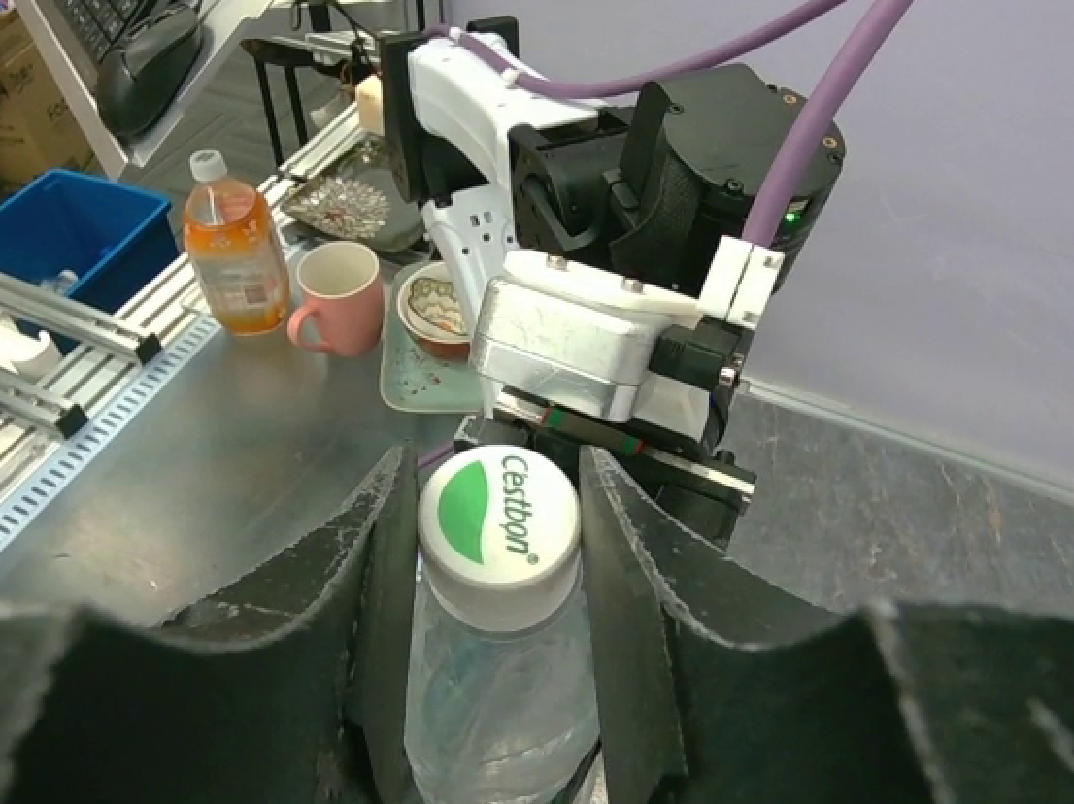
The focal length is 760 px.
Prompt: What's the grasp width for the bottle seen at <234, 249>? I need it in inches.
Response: 3.4 in

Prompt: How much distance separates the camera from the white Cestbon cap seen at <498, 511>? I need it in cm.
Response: 14.8 cm

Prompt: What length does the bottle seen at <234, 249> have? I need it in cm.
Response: 19.7 cm

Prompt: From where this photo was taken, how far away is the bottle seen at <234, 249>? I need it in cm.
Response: 74.5 cm

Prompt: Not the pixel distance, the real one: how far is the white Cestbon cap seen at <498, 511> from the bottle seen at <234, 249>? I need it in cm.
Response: 67.0 cm

